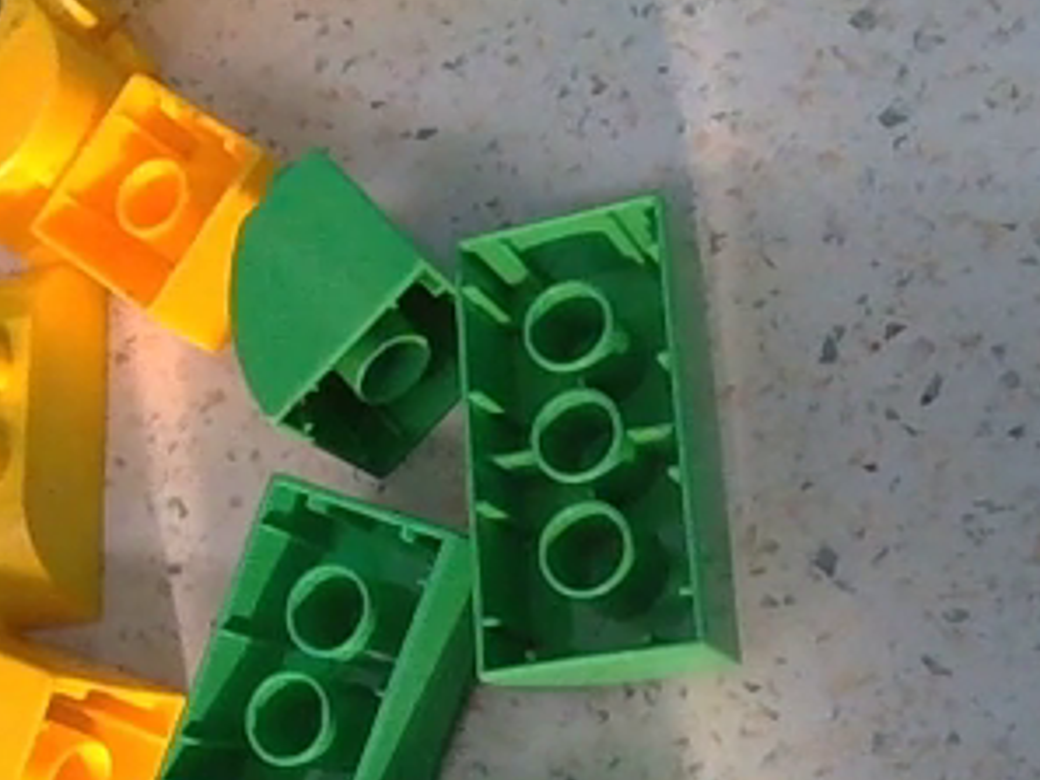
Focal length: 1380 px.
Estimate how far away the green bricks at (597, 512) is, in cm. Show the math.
True size ≈ 6.5 cm
Edge pixels: (576, 215), (609, 679)
Size in the image = √((609 - 576)² + (679 - 215)²) = 465 px
Distance = focal length · true size / size in the image = 1380 · 6.5 / 465 = 19.3 cm
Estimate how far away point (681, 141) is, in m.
0.214
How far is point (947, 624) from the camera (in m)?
0.187
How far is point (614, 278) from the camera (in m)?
0.199
